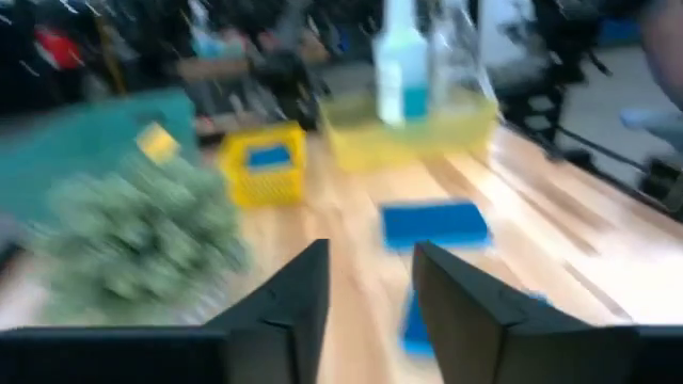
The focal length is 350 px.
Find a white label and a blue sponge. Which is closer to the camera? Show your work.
White label: pixel (390, 79), depth: about 55.2 cm
Blue sponge: pixel (444, 223), depth: about 36.3 cm
Compare the depths: 36.3 < 55.2
Closer: blue sponge
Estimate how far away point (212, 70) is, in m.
1.787
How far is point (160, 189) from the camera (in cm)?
24.1
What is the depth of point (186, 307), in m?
0.237
